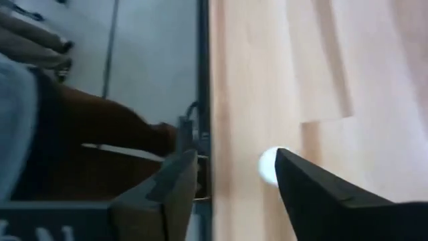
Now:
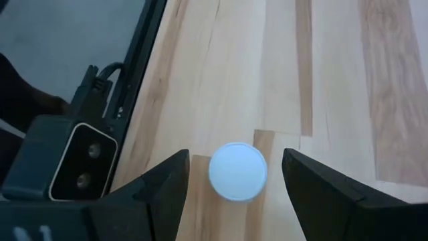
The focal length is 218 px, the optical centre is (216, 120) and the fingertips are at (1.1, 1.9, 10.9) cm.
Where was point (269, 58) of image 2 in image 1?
[299, 60]
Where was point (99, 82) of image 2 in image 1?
[187, 123]
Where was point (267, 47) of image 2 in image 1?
[295, 51]
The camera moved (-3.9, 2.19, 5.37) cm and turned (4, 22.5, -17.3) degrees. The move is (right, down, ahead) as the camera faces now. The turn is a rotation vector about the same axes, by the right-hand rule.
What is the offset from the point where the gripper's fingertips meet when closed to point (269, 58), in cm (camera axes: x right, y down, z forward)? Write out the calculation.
Match in image 1: (299, 60)
Lens distortion: small
Without the rotation = (299, 60) rotated by (-4, -22.5, 17.3) degrees = (221, 93)
Parallax in x = 221 - 269 = -48 px
Pixels from centre = 221 - 216 = 5 px
Depth = (focal length * move right - pixels from centre * move ahead) / parallax = (218 * (-3.9) - 5 * 5.37) / (-48) = (-850.2 - 26.85) / (-48) = -877.05 / (-48) = 18.3 cm
Right of the camera = (x - centre x) * depth / focal length = (269 - 216) * 18.3 / 218 = 4.4 cm
Down from the camera = (y - centre y) * depth / focal length = (58 - 120) * 18.3 / 218 = -5.2 cm
Offset = (right, down, depth) - fingertips = (4.4, -5.2, 18.3) - (1.1, 1.9, 10.9) = (3.3, -7.1, 7.4) cm
Between the fingers? no
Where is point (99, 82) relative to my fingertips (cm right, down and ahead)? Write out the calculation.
Match in image 1: (187, 123)
Lens distortion: small
Without the rotation = (187, 123) rotated by (-4, -22.5, 17.3) degrees = (89, 115)
Parallax in y = 115 - 82 = 33 px
Pixels from centre = 115 - 120 = -5 px
Depth = (focal length * move down - pixels from centre * move ahead) / parallax = (218 * 2.19 - (-5) * 5.37) / 33 = (477.42 - (-26.85)) / 33 = 504.27 / 33 = 15.3 cm
Right of the camera = (x - centre x) * depth / focal length = (99 - 216) * 15.3 / 218 = -8.2 cm
Down from the camera = (y - centre y) * depth / focal length = (82 - 120) * 15.3 / 218 = -2.7 cm
Offset = (right, down, depth) - fingertips = (-8.2, -2.7, 15.3) - (1.1, 1.9, 10.9) = (-9.3, -4.6, 4.4) cm
Between the fingers? no
